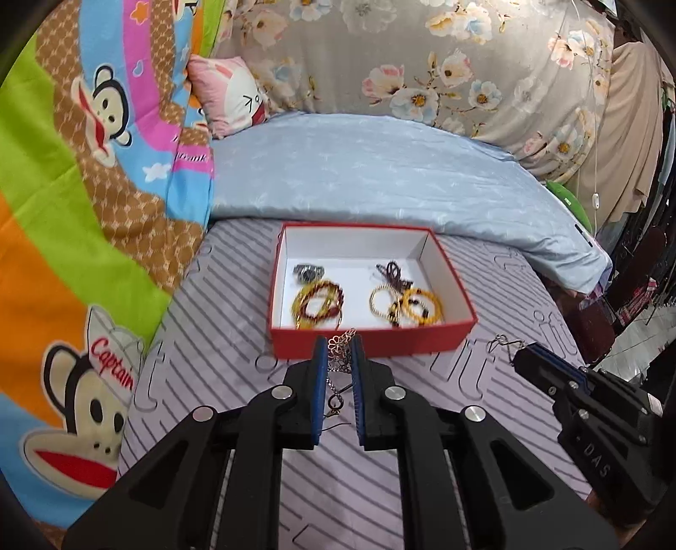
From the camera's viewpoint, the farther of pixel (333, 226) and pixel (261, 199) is pixel (261, 199).
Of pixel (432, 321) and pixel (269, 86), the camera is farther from pixel (269, 86).
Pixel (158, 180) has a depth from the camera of 38.3cm.
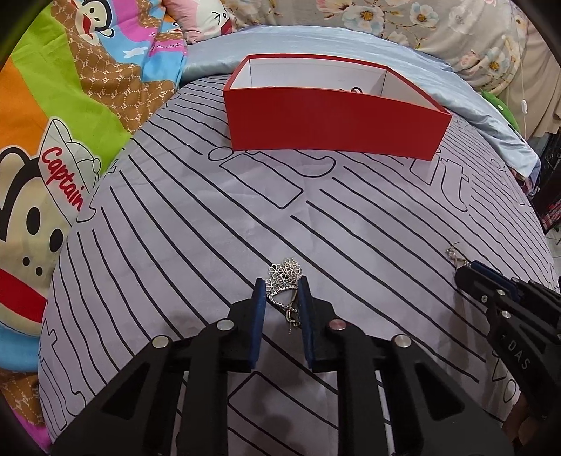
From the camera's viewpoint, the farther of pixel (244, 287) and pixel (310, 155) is pixel (310, 155).
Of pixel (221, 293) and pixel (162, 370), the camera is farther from pixel (221, 293).
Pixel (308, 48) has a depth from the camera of 39.9cm.
